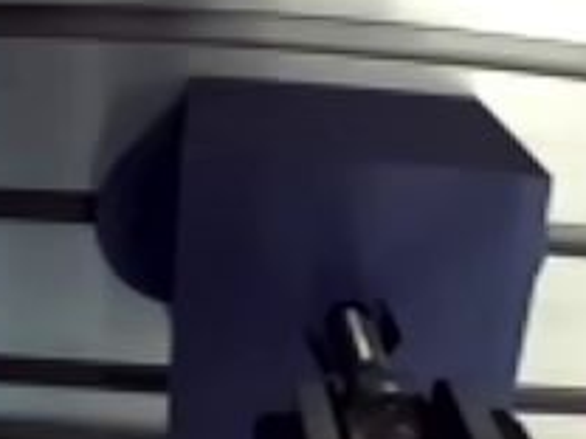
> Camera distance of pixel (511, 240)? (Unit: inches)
Its depth is about 8.7 inches.
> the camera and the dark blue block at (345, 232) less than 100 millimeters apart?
No.
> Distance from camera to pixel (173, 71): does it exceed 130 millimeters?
Yes.
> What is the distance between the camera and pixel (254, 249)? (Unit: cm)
That's 21.6 centimeters.
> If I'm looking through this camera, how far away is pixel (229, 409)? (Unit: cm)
About 22.7 centimeters.
